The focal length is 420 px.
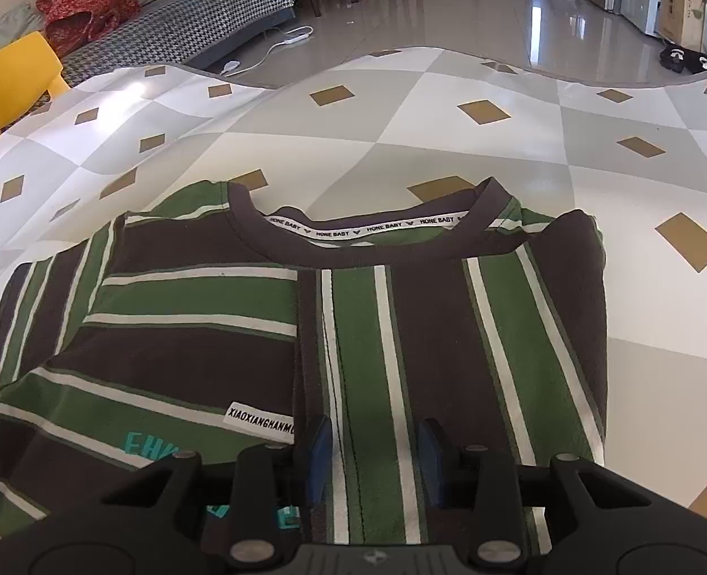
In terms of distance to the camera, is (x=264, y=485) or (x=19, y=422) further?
(x=19, y=422)

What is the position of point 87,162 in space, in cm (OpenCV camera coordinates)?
(-43.6, -21.5, 56.8)

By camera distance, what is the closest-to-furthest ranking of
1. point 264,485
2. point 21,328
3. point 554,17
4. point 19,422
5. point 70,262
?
point 264,485 < point 19,422 < point 21,328 < point 70,262 < point 554,17

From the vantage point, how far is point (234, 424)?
18.5 centimetres

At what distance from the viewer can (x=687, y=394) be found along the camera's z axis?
0.500 feet

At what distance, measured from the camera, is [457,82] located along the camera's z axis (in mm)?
460

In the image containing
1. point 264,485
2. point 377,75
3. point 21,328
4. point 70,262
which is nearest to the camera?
point 264,485

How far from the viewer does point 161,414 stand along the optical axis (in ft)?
0.634

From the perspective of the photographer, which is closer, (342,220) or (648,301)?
(648,301)

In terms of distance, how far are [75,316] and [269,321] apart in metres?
0.164

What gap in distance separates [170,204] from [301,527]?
240 millimetres

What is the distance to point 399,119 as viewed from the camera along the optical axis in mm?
402

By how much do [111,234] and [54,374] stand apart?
0.435ft

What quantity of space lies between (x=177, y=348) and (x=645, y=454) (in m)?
0.241

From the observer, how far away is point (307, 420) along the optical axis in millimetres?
174

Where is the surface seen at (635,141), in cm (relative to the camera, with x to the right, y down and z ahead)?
(29.8, -16.6, 35.9)

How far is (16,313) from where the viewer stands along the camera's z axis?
0.916 feet

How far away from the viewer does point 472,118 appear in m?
0.396

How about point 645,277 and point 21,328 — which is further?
point 21,328

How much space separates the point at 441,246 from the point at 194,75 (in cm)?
75.4

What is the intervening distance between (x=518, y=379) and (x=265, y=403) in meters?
0.116

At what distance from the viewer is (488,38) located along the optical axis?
1.493 metres

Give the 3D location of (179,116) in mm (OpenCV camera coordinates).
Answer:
(-307, -308, 658)
